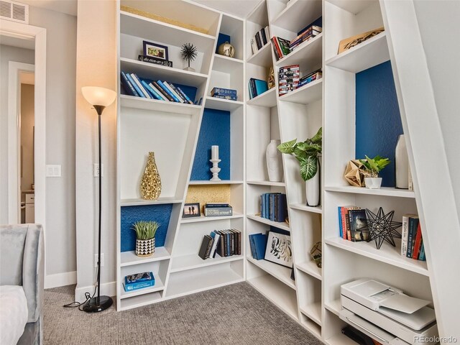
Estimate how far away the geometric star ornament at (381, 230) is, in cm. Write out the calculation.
Opposite edges: (380, 206), (380, 248)
True span: about 23.9 cm
Span in pixels = 248 - 206 = 42 px
Focal length: about 250 px
Distance from the camera = focal length * true span / span in pixels = 250 * 23.9 / 42 = 142.3 cm
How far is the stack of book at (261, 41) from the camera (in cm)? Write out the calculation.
Opposite edges: (268, 26), (252, 53)
True span: about 28.4 cm
Span in pixels = sqrt((268 - 252)^2 + (53 - 26)^2) = 31 px
Distance from the camera = focal length * true span / span in pixels = 250 * 28.4 / 31 = 229.0 cm
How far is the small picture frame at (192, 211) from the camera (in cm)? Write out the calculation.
Opposite edges: (182, 211), (200, 211)
True span: about 16.9 cm
Span in pixels = 200 - 182 = 18 px
Distance from the camera = focal length * true span / span in pixels = 250 * 16.9 / 18 = 234.7 cm
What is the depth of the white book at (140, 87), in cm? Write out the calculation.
Opposite edges: (132, 73), (149, 98)
True span: about 23.9 cm
Span in pixels = sqrt((149 - 132)^2 + (98 - 73)^2) = 30 px
Distance from the camera = focal length * true span / span in pixels = 250 * 23.9 / 30 = 199.2 cm
